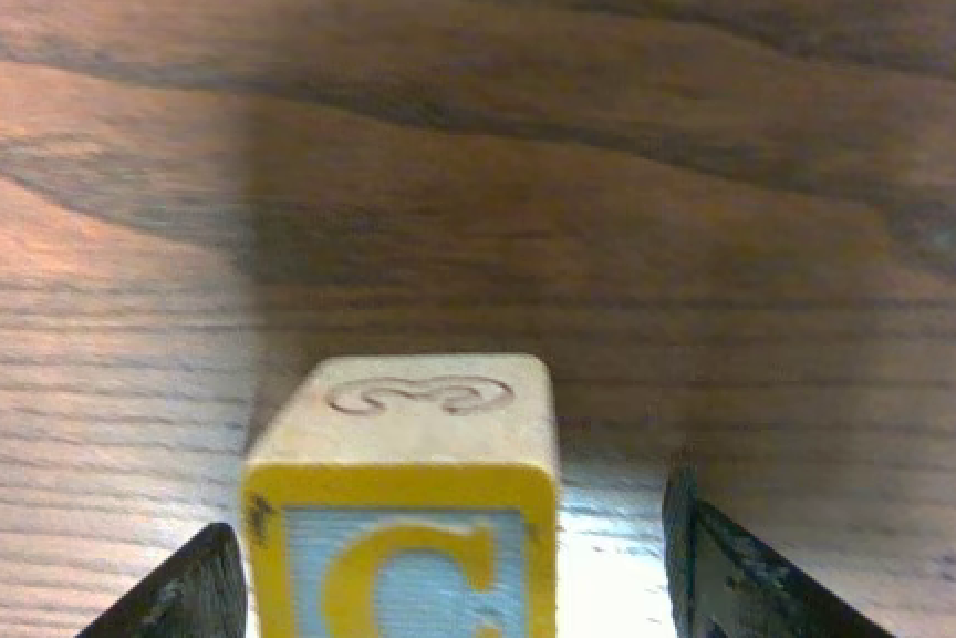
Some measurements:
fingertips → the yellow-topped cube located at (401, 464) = 37 millimetres
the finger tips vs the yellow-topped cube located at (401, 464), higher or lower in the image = lower
